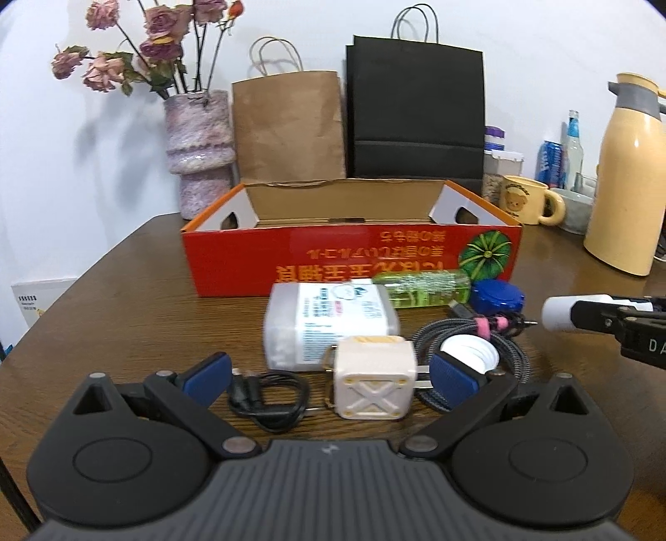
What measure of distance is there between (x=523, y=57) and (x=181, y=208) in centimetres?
86.3

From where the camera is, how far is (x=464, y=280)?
257 millimetres

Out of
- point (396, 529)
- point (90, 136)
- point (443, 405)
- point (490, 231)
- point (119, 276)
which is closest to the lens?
point (396, 529)

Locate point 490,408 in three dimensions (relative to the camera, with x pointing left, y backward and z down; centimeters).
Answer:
(-4.4, -7.2, 3.6)

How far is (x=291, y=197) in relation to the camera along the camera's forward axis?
473 millimetres

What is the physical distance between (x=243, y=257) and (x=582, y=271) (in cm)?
42.6

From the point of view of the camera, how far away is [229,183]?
56.7 cm

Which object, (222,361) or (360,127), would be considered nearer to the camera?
(222,361)

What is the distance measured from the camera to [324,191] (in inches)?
18.52

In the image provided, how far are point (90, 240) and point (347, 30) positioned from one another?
80.9cm

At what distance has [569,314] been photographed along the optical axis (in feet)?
0.557

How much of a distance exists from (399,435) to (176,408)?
130mm

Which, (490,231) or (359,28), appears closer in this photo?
(490,231)

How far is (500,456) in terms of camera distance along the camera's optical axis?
0.050 m

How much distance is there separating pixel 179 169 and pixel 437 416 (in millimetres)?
536

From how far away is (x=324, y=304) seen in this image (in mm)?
204

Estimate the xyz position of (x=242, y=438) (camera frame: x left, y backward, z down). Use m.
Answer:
(0.020, -0.061, 0.036)

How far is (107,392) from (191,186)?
524 millimetres

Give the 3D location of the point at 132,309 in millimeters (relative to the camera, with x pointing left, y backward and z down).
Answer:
(210, -278, 34)

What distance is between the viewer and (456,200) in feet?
1.354

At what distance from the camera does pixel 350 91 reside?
491 millimetres

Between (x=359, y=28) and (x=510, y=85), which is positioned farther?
(x=510, y=85)

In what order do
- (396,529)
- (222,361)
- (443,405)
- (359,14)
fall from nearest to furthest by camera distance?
(396,529), (222,361), (443,405), (359,14)
